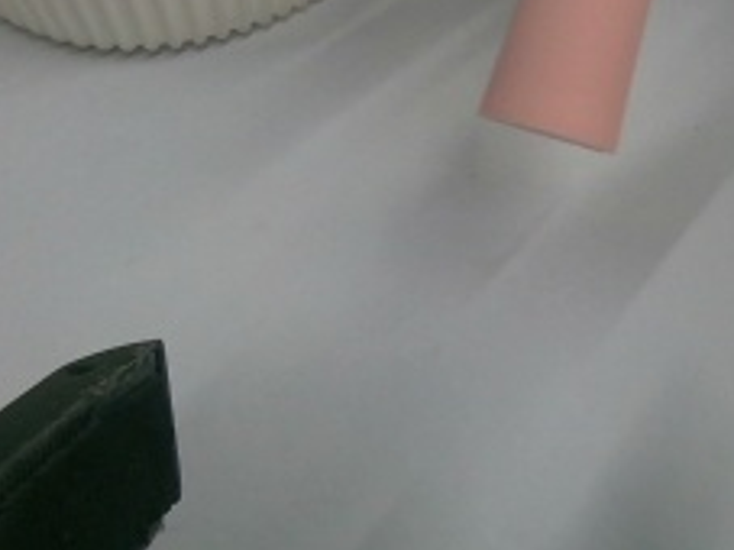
Q1. distance between the spot at pixel 354,525 and the spot at pixel 354,503 (centimetres)? Reply in plain English.
A1. The distance separating the spot at pixel 354,525 and the spot at pixel 354,503 is roughly 0.5cm.

Q2. the depth at the spot at pixel 253,444 (centimetres)? Reply in plain English.
A2. Seen from the camera, the spot at pixel 253,444 lies at a depth of 14.9cm.

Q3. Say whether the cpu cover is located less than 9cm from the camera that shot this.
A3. I can't spot any cpu cover.

